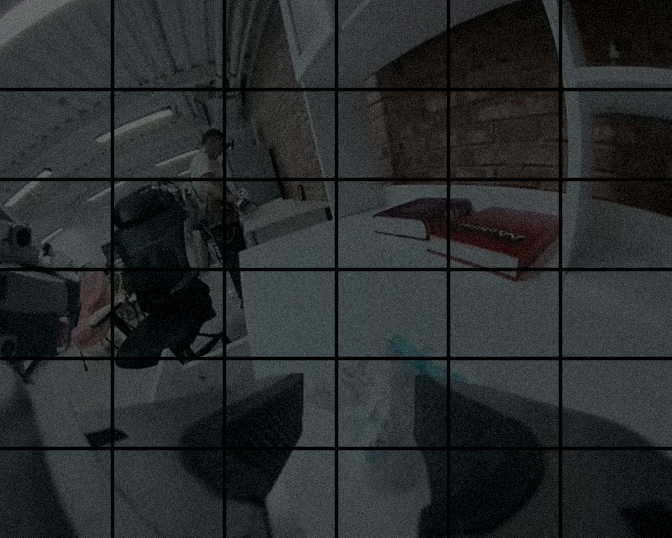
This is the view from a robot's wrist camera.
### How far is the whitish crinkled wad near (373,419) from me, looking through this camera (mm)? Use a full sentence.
The camera sees the whitish crinkled wad near (373,419) at a depth of 124 mm.

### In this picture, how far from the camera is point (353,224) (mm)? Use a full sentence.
The image puts point (353,224) at a depth of 677 mm.

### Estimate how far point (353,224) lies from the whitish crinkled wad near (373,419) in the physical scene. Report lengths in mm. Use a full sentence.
Measured point to point, the whitish crinkled wad near (373,419) and point (353,224) are 605 mm apart.

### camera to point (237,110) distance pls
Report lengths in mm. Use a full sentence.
The range from the camera to point (237,110) is 3311 mm.

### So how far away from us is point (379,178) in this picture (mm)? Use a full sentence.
From the viewpoint of this photo, point (379,178) is 823 mm away.

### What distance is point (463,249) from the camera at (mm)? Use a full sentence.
The distance from the camera to point (463,249) is 301 mm.

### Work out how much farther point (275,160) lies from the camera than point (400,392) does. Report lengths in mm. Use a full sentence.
The camera's distance to point (275,160) is greater than its distance to point (400,392) by 2411 mm.

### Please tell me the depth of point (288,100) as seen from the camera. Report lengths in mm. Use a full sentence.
Point (288,100) sits 1523 mm from the camera.

